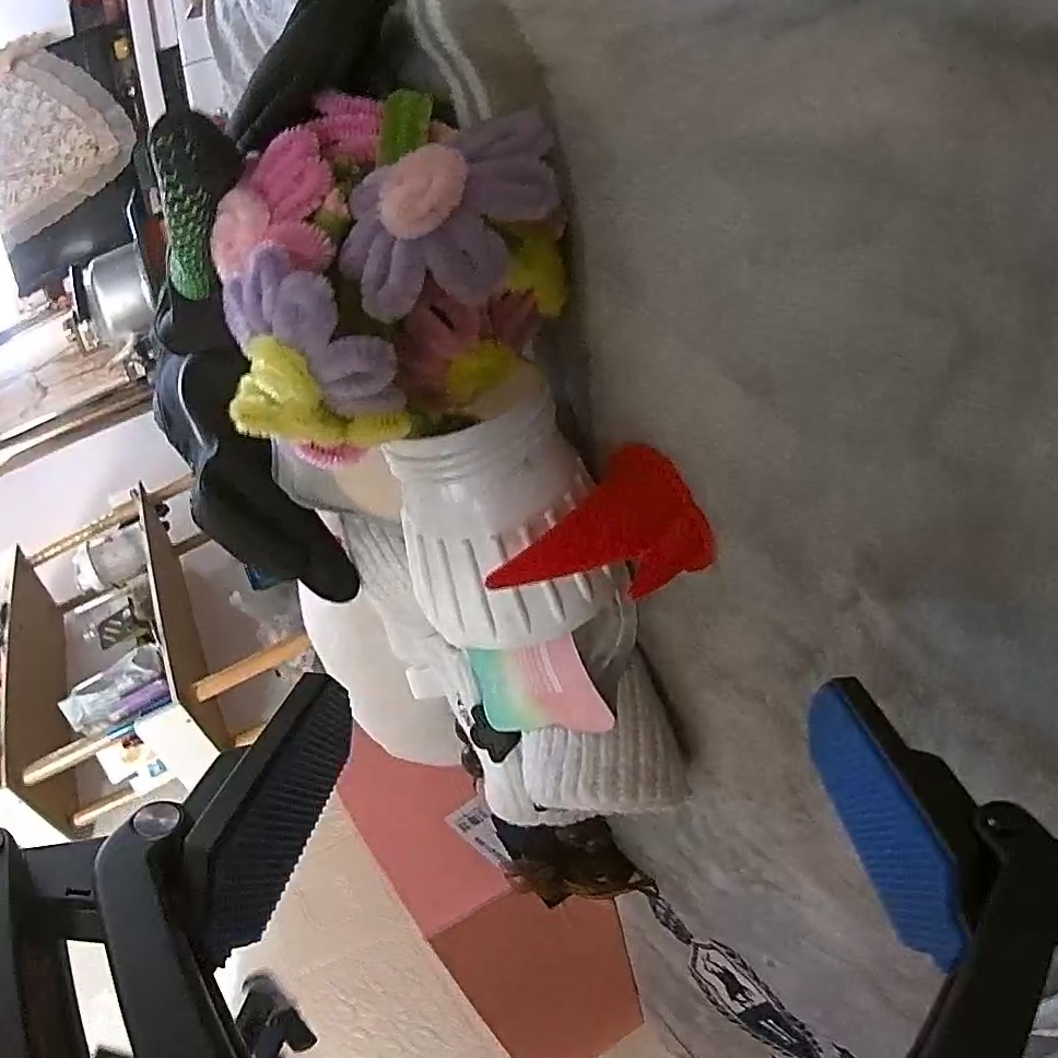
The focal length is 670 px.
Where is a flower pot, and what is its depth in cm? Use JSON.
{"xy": [485, 491], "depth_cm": 14.4}
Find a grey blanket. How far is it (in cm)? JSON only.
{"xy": [1008, 136], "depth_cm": 5.3}
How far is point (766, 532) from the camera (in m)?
0.126
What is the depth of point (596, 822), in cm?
30.9
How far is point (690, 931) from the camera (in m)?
0.285
